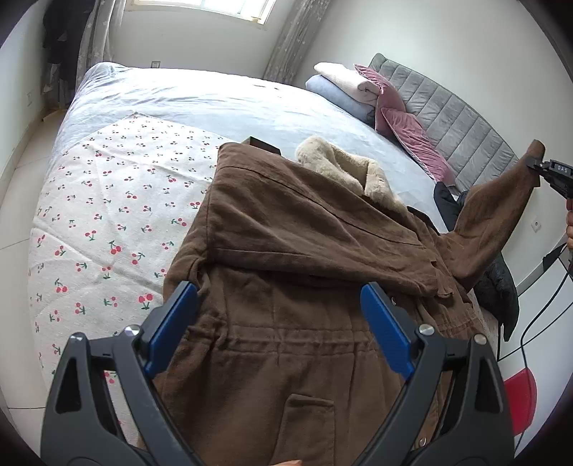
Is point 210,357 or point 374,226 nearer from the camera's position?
point 210,357

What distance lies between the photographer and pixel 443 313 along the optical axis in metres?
0.26

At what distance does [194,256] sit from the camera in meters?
0.19

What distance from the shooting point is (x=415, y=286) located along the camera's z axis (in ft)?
0.84

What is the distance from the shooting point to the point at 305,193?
297mm

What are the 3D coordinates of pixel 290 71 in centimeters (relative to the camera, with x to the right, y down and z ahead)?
(13.5, -171.4, 195.9)

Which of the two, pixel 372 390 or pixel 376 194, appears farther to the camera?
pixel 376 194

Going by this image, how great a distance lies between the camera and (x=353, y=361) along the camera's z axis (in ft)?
0.57

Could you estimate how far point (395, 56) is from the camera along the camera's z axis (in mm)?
1324

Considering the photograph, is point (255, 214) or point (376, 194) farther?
point (376, 194)

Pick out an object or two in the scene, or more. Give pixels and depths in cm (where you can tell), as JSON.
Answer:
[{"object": "beige fleece collar", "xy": [344, 168]}, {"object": "bed", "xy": [221, 104]}, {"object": "white cherry-print cloth", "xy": [100, 222]}, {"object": "brown coat", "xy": [294, 272], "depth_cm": 21.6}]

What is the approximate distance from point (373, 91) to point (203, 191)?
1.42 m

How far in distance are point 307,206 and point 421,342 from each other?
23.3cm

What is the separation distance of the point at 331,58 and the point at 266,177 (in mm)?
2388

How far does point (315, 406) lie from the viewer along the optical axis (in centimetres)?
13.3

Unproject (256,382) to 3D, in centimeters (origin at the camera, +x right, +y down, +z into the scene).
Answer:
(-1.6, 11.2, 13.2)

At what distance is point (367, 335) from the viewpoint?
19.8 cm

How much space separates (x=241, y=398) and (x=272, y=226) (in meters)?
0.18
